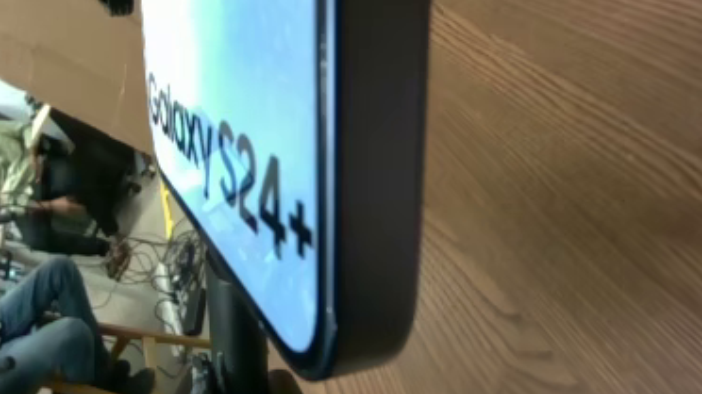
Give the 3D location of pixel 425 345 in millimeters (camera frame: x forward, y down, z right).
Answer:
(546, 127, 61)

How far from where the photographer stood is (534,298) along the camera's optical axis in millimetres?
488

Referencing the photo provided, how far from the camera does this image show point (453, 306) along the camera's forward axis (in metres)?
0.540

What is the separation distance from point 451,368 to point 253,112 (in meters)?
0.489

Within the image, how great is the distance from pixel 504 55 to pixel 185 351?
2.345 meters

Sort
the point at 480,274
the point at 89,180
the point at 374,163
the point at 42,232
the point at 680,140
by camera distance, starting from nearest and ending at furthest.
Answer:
the point at 374,163 → the point at 680,140 → the point at 480,274 → the point at 42,232 → the point at 89,180

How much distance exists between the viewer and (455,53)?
2.205 feet

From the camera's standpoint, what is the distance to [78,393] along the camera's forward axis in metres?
1.853

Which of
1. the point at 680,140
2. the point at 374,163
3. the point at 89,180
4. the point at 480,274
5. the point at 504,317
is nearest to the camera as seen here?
the point at 374,163

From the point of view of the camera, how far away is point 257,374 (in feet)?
0.268

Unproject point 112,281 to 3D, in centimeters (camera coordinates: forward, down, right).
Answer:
(343.1, 49.9, -139.5)

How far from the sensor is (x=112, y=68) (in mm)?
742

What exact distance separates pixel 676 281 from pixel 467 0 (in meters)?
0.388

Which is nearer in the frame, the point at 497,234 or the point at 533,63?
the point at 497,234

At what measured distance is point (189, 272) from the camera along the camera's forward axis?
2961mm

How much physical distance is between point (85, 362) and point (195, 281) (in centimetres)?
103.9

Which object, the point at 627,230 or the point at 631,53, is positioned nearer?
the point at 627,230

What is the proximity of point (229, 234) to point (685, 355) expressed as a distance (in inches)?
15.89

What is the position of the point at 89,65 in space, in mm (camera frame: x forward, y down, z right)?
(730, -167, -331)

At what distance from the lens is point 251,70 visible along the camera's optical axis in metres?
0.059

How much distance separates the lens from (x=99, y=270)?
11.466 feet

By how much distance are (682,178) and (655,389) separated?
14.0 centimetres
